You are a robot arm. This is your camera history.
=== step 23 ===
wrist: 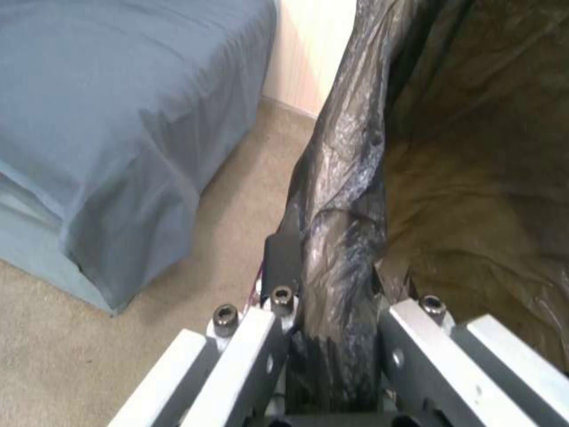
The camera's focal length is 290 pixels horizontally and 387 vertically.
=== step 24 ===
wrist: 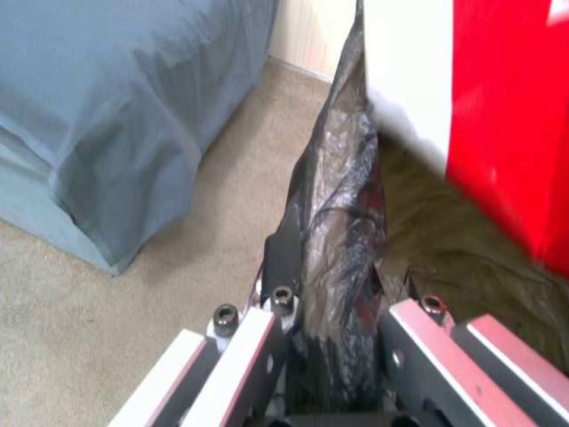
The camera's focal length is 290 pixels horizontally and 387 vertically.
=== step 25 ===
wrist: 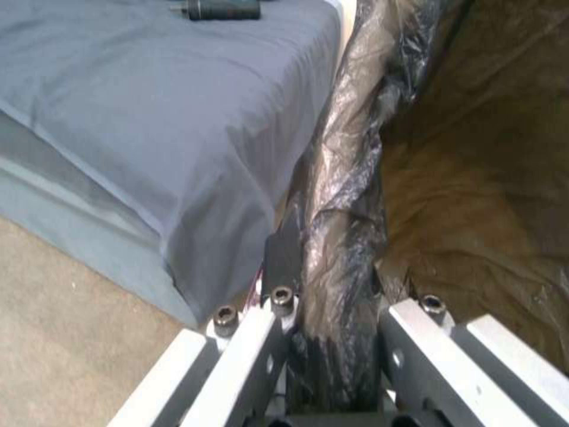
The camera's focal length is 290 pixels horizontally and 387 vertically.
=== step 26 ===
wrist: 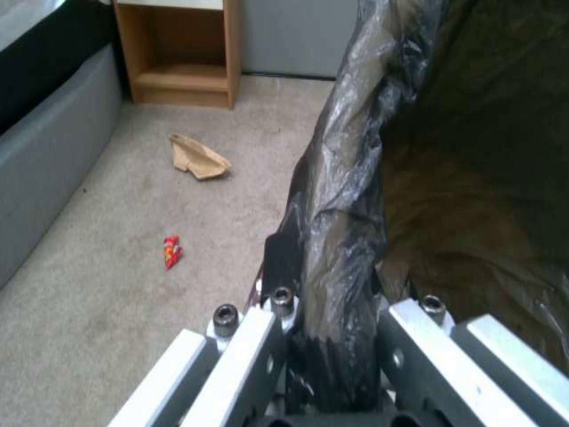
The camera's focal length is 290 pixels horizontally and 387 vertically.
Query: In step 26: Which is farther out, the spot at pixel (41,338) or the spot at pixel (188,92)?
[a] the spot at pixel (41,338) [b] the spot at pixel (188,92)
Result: b
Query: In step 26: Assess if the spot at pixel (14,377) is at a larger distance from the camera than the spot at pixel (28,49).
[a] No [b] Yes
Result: a
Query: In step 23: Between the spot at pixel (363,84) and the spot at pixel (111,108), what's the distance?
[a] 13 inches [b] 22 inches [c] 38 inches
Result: a
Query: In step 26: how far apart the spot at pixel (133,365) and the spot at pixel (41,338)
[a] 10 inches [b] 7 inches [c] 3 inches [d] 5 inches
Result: b
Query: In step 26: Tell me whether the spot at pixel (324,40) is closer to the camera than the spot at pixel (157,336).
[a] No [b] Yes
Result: a
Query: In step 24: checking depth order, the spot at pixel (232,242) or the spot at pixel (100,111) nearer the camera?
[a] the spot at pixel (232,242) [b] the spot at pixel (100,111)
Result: b
